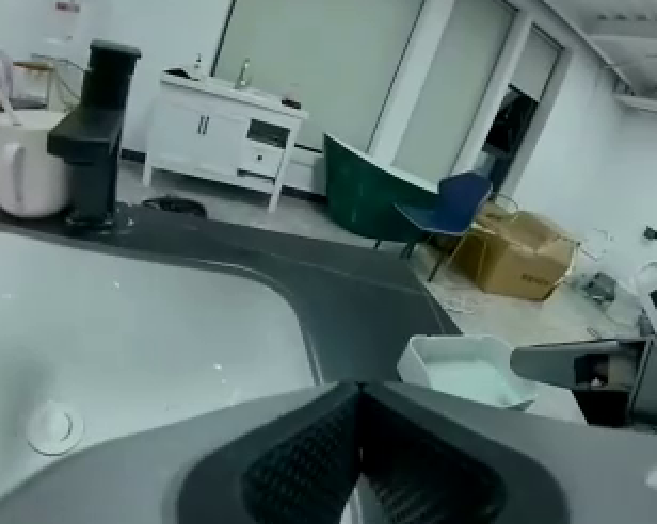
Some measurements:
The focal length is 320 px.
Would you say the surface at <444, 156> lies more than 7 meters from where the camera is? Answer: no
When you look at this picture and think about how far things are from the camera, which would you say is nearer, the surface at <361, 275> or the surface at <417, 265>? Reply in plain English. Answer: The surface at <361, 275> is nearer.
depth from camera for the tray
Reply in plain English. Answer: About 0.28 meters from the camera.
